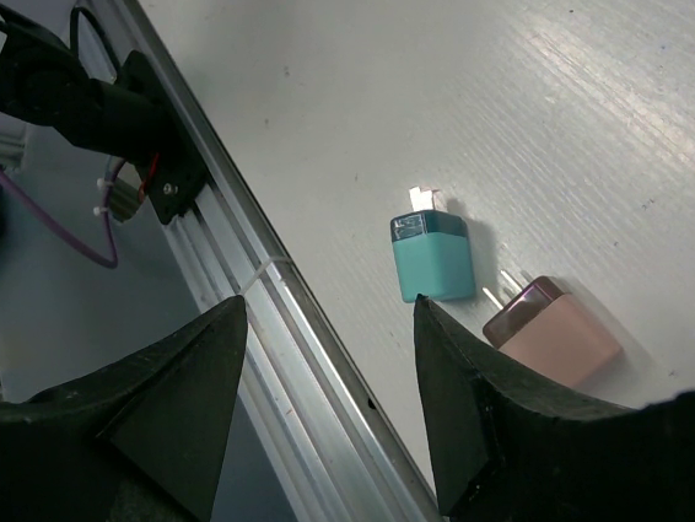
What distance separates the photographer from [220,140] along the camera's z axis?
16.57 inches

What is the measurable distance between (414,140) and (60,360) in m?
0.502

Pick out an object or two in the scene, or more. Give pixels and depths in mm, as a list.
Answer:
- pink plug (556, 331): 212 mm
- teal plug (434, 257): 238 mm
- metal rail (263, 326): 361 mm

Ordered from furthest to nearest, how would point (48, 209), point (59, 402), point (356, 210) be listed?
point (48, 209), point (356, 210), point (59, 402)

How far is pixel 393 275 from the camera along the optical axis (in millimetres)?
296

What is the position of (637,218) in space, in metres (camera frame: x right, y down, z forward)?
(0.132, -0.020, 0.218)

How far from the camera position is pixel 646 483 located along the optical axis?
38 mm

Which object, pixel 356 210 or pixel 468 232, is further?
pixel 356 210

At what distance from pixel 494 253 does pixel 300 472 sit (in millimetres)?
197

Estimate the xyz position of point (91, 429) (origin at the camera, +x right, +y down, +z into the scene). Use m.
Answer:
(-0.033, 0.022, 0.062)

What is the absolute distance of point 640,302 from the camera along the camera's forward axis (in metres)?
0.216

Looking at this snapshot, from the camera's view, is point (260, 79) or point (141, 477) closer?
point (141, 477)

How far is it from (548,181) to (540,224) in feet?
0.072

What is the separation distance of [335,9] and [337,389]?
0.265 m

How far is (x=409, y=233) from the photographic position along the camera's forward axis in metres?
0.243

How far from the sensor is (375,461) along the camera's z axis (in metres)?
0.296

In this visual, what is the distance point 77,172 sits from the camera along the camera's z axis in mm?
571

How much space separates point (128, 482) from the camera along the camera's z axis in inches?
2.85
